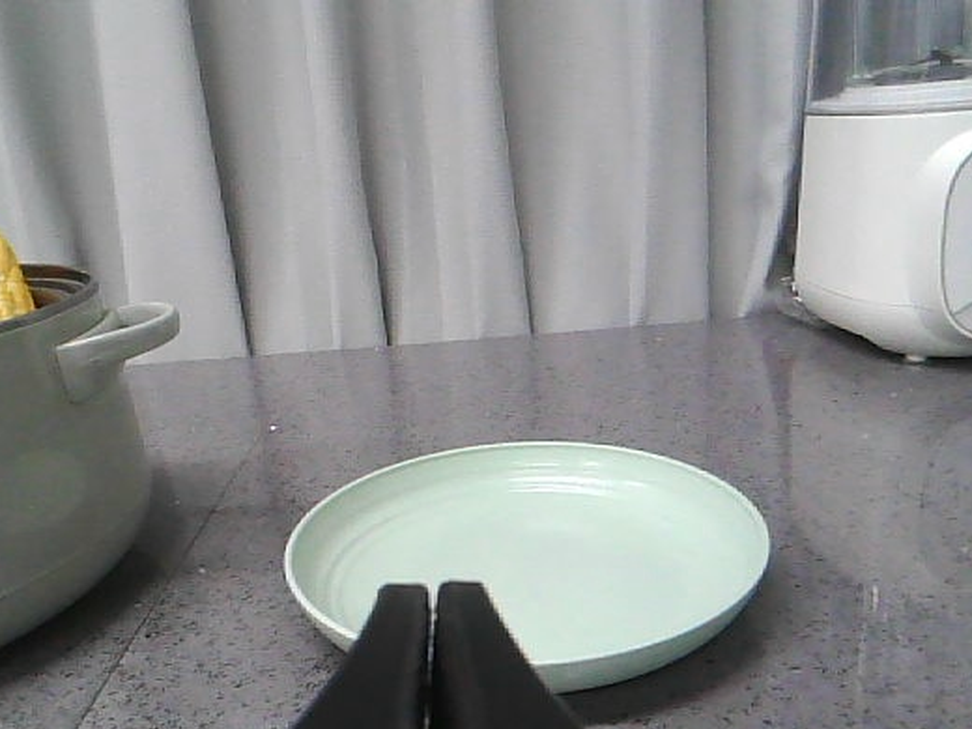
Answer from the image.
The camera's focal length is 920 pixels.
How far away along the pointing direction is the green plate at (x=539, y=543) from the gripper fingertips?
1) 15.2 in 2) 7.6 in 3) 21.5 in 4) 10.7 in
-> 4) 10.7 in
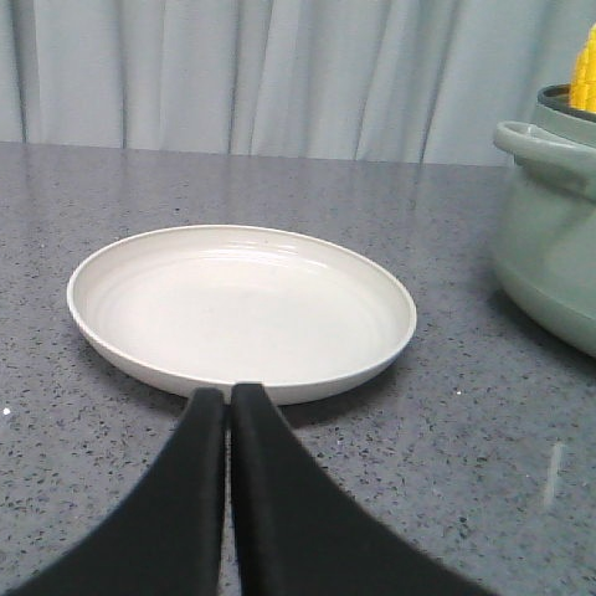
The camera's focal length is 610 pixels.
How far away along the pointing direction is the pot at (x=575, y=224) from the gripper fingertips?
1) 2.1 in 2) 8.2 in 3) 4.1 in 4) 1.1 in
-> 2) 8.2 in
